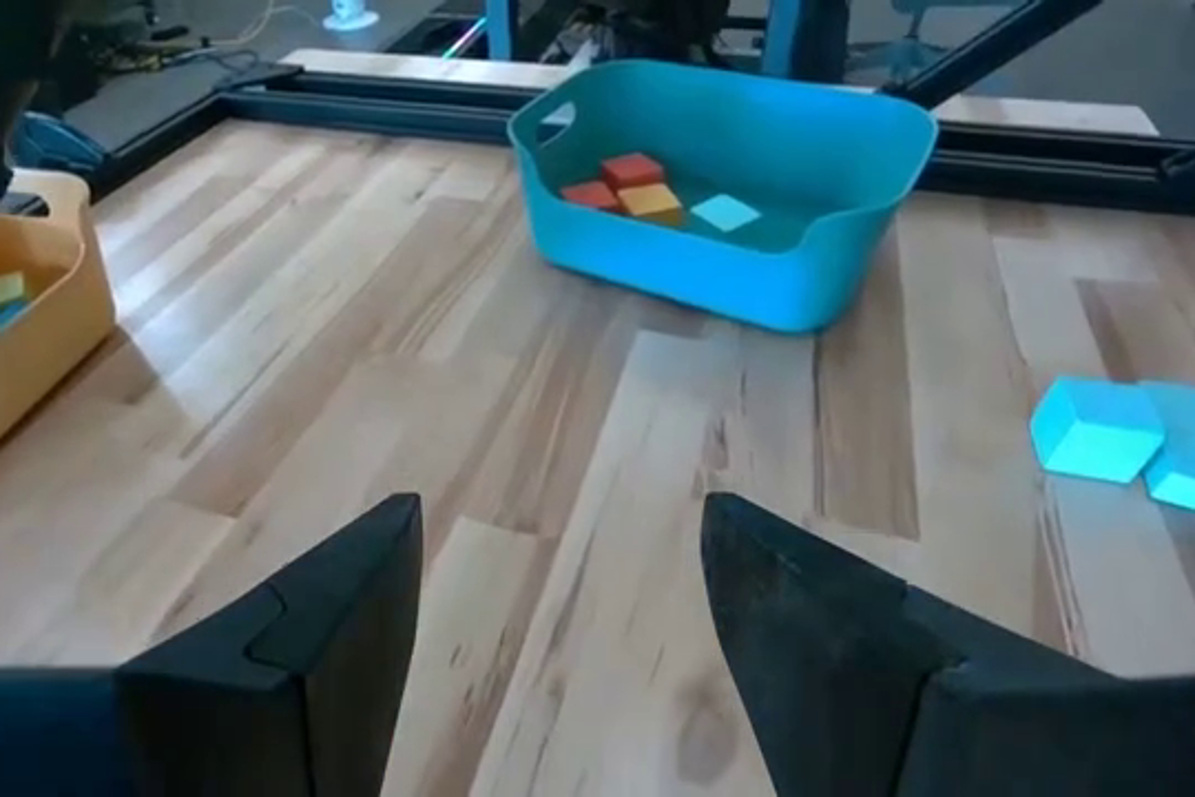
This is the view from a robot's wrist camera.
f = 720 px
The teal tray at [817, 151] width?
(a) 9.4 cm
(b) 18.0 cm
(b) 18.0 cm
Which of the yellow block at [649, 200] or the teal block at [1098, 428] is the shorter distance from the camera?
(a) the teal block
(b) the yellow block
(a) the teal block
